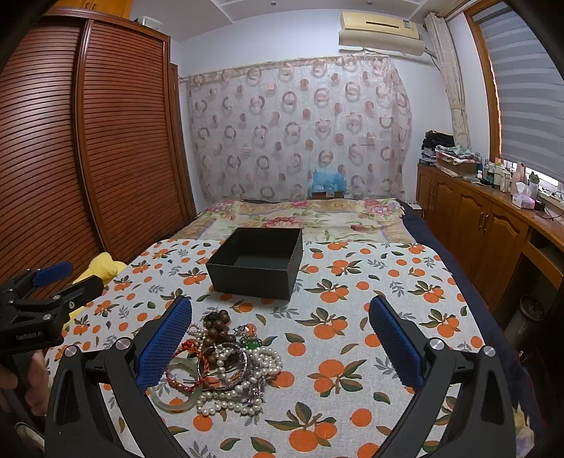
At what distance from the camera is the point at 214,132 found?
204.7 centimetres

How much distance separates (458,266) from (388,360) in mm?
837

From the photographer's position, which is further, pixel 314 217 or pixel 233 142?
pixel 233 142

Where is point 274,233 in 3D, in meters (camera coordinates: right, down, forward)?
(-0.013, -0.007, 0.403)

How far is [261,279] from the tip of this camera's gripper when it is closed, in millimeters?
175

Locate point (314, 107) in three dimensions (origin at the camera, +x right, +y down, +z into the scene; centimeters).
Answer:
(33.1, -126.0, 182.2)

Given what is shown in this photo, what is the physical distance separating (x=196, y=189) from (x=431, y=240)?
2.310 meters

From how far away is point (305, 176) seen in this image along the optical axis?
2153 millimetres

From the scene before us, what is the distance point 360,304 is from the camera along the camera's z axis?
0.285 m

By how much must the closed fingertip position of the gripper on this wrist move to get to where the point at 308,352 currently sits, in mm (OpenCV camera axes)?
(31, 98, 98)

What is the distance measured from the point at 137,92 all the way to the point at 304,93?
4.998 feet

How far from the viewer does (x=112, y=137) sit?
0.728 metres

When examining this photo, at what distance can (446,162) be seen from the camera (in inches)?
51.94

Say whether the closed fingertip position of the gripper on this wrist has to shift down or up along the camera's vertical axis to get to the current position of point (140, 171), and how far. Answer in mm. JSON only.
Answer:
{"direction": "up", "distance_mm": 400}

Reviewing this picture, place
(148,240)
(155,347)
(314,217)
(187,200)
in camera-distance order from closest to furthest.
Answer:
(155,347), (148,240), (314,217), (187,200)

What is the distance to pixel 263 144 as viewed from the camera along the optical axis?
2054 mm

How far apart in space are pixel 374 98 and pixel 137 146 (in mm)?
2028

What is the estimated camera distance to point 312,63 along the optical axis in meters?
1.603

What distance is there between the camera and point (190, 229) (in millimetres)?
1199

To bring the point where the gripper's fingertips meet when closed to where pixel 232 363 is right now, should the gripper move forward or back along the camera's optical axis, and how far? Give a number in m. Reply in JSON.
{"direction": "forward", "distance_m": 0.090}

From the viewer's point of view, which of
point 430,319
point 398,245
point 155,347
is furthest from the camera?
point 398,245

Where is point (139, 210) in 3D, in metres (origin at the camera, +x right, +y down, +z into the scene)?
(-0.766, -0.150, 0.994)

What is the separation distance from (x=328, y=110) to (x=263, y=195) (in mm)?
1130

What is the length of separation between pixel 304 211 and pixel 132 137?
1.158 meters

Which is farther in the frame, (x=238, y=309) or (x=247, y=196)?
(x=247, y=196)

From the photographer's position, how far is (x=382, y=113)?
66.57 inches

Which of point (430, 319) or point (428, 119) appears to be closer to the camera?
point (430, 319)
